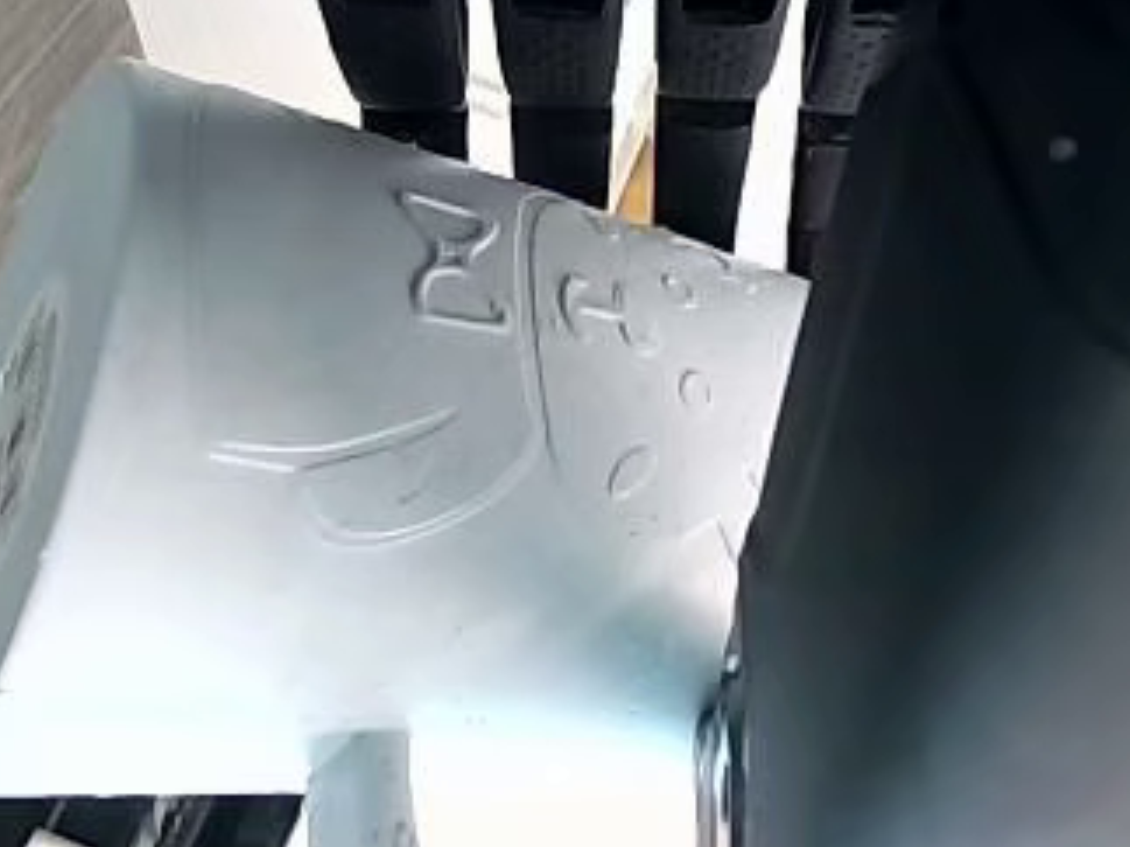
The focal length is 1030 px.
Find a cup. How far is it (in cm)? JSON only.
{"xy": [292, 484], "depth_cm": 8.2}
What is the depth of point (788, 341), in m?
0.115
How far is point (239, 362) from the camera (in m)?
0.081
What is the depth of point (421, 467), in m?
0.087
